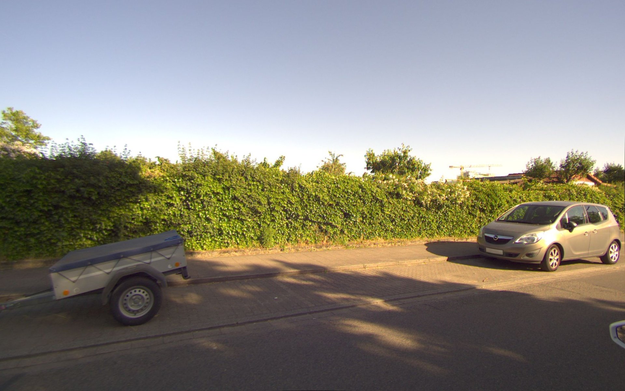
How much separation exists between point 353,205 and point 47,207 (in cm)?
730

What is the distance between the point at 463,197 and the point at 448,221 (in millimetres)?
1215

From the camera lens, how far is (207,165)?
794 centimetres

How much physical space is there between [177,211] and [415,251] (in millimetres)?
5904

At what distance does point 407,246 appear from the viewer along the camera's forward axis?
8417 mm

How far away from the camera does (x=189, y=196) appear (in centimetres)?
770

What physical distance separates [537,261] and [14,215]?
1130cm

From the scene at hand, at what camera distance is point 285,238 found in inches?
334

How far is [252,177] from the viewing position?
8464mm

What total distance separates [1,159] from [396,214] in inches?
390

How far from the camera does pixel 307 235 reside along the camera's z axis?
351 inches

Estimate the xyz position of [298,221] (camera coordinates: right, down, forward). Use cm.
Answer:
(-48, 64, 904)

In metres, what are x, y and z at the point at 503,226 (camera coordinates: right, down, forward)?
(4.52, 0.67, 7.68)

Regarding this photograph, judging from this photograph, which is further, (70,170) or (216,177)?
(216,177)

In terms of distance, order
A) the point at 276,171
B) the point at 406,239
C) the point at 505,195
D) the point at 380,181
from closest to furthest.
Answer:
the point at 276,171 < the point at 406,239 < the point at 380,181 < the point at 505,195

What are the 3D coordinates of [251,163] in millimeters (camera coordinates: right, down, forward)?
(-1696, -894, 8548)

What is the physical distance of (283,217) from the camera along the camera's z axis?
29.0 feet

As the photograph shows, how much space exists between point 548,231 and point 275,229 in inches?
257

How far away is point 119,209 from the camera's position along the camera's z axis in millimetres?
6972

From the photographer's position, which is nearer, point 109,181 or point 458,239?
point 109,181

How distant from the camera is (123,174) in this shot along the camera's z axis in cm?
702

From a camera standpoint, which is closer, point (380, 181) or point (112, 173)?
point (112, 173)

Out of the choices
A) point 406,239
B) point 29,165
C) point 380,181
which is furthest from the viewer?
point 380,181
